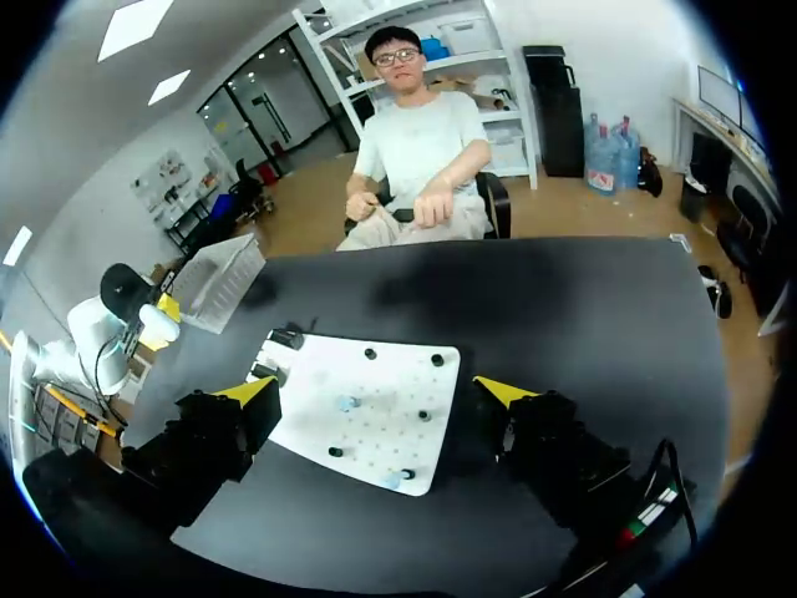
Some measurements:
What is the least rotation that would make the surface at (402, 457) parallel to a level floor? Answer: roughly 0°
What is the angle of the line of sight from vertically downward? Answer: roughly 43°
